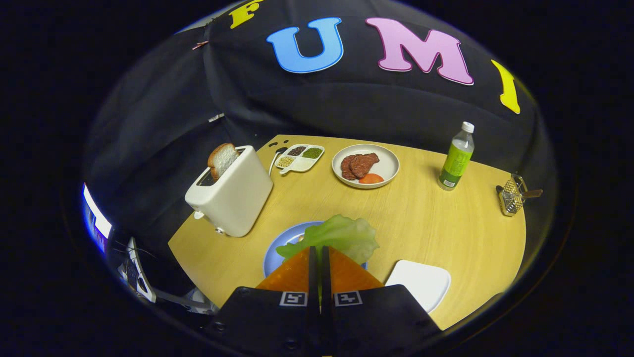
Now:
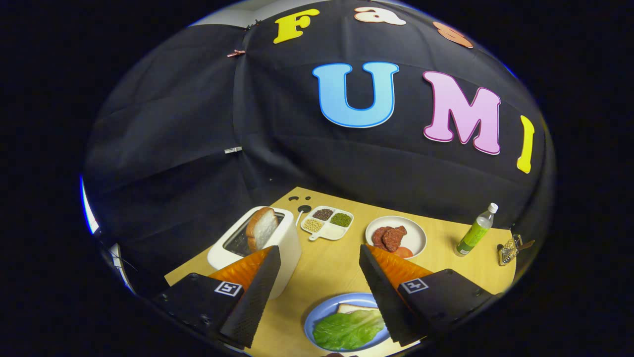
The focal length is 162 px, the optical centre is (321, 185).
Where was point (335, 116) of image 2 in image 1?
[293, 67]
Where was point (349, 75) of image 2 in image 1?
[298, 34]
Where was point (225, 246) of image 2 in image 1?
[199, 184]
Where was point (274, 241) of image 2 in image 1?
[231, 168]
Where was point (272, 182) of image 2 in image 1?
[257, 137]
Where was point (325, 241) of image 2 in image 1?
[296, 174]
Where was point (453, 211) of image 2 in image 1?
[439, 144]
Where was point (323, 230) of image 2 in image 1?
[294, 164]
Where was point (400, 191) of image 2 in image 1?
[372, 123]
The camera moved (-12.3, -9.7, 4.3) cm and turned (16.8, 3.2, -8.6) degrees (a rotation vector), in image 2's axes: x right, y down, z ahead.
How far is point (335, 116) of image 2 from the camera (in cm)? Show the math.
Same point in image 1: (293, 67)
Lens distortion: too large to triangulate
Depth by eye: about 57.3 cm
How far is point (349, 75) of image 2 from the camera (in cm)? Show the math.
Same point in image 1: (298, 34)
Lens distortion: too large to triangulate
Depth by eye: about 46.2 cm
